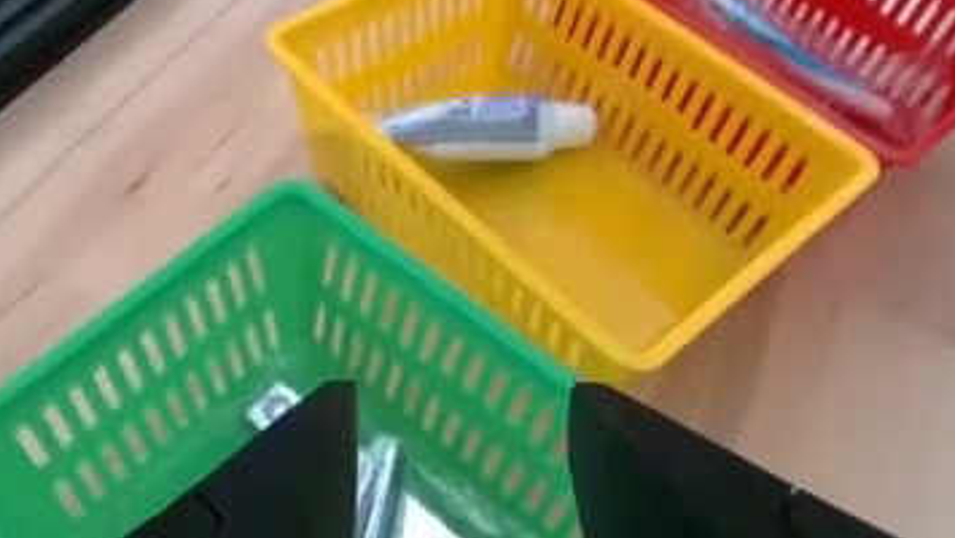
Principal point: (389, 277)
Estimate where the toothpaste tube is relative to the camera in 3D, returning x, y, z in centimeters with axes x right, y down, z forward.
3.4, -5.0, 28.8
